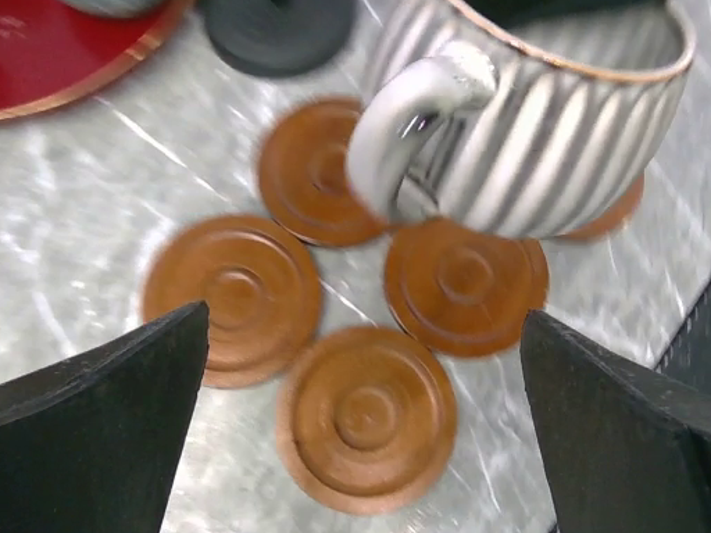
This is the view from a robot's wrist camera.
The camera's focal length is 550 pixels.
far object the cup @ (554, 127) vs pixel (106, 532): The cup @ (554, 127).
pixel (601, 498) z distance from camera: 9 centimetres.
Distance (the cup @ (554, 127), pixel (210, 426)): 27 centimetres.
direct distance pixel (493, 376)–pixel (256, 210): 19 centimetres.
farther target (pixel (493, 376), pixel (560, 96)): Pixel (493, 376).
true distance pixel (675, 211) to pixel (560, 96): 30 centimetres.
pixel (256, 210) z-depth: 37 centimetres.
